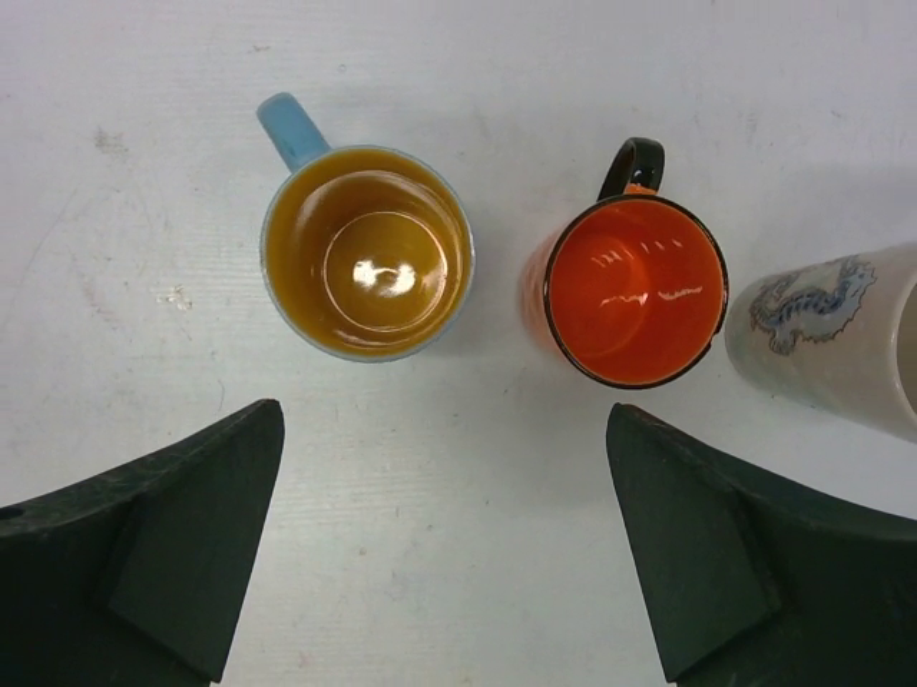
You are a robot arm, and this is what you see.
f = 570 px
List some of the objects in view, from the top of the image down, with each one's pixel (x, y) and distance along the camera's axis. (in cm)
blue and yellow mug: [367, 252], 32.6 cm
orange mug: [632, 292], 33.6 cm
white dragon mug: [838, 337], 23.9 cm

